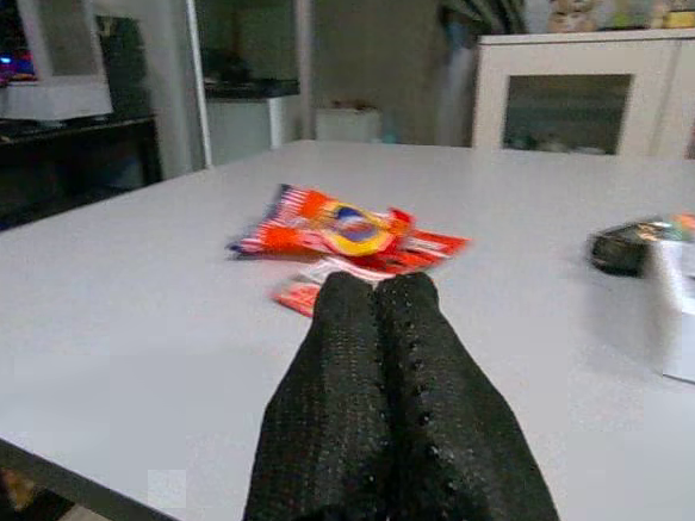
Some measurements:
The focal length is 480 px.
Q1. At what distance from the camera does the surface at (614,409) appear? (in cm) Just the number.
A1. 21.0

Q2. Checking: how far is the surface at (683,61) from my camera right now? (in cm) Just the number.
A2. 94.0

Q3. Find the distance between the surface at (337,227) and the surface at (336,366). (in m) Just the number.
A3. 0.312

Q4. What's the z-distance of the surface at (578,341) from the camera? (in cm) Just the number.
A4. 25.8

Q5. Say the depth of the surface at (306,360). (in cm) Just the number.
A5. 6.9

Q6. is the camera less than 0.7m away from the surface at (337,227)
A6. Yes.

